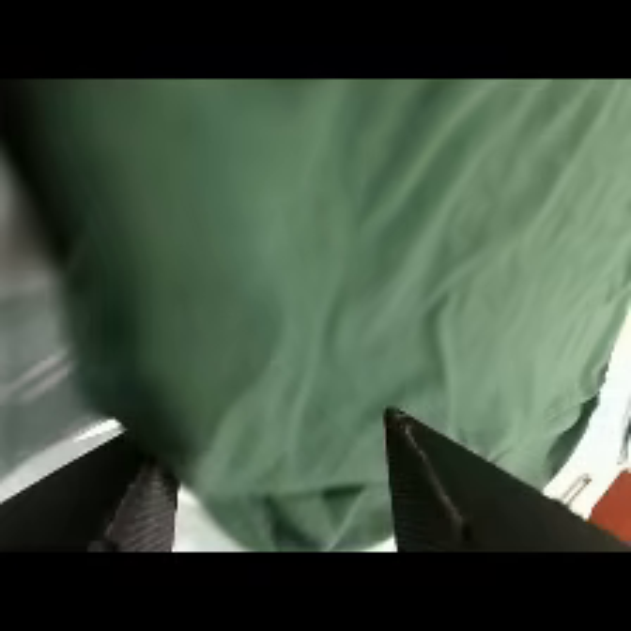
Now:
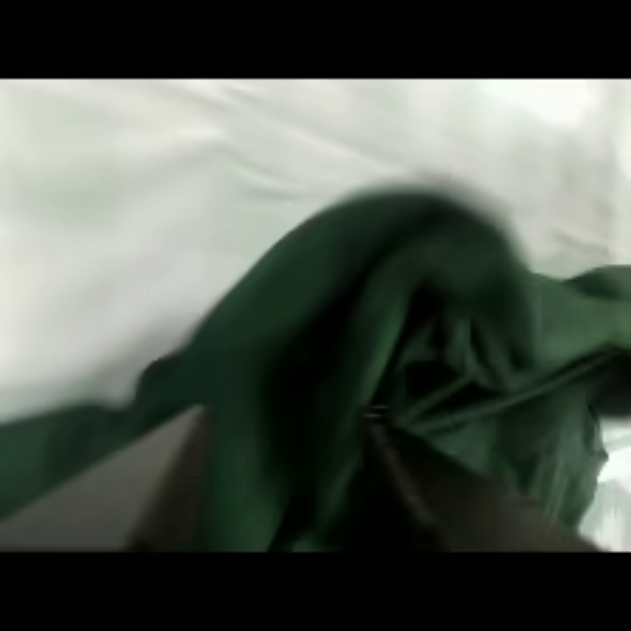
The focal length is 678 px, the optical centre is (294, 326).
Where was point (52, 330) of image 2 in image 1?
out of view
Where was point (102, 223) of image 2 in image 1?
out of view
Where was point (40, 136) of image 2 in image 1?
out of view
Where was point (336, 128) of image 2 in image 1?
out of view
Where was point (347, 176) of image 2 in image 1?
out of view
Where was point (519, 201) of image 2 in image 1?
out of view
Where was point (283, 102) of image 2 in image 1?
out of view
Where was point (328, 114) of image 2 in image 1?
out of view
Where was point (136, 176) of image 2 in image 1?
out of view
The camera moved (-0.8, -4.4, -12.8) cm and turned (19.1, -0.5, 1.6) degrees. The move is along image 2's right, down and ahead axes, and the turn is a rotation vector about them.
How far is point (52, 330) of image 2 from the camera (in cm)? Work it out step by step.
Match in image 1: out of view, so can't triangulate
Depth ≈ 20.5 cm
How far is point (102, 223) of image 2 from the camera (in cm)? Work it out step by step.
Match in image 1: out of view, so can't triangulate
Depth ≈ 21.4 cm
